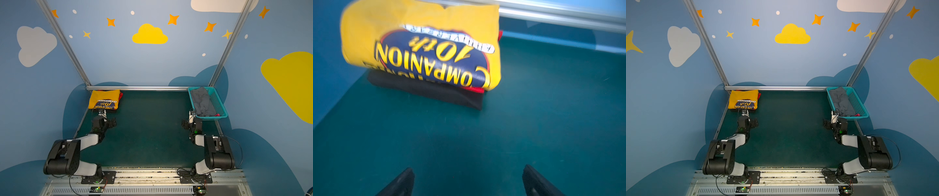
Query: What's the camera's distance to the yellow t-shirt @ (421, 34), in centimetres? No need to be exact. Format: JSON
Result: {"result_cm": 17}
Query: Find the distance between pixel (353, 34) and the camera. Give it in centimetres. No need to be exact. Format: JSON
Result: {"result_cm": 14}
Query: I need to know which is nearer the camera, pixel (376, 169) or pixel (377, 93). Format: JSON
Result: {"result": "pixel (376, 169)"}
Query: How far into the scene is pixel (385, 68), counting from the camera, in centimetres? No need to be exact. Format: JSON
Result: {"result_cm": 16}
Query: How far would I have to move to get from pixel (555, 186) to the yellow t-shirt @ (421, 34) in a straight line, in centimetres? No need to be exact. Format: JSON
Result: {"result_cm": 28}
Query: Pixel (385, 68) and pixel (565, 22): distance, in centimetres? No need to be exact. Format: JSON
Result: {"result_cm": 40}
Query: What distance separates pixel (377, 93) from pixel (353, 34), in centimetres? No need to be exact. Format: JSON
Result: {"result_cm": 9}
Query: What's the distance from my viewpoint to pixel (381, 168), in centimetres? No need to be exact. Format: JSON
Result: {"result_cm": 15}
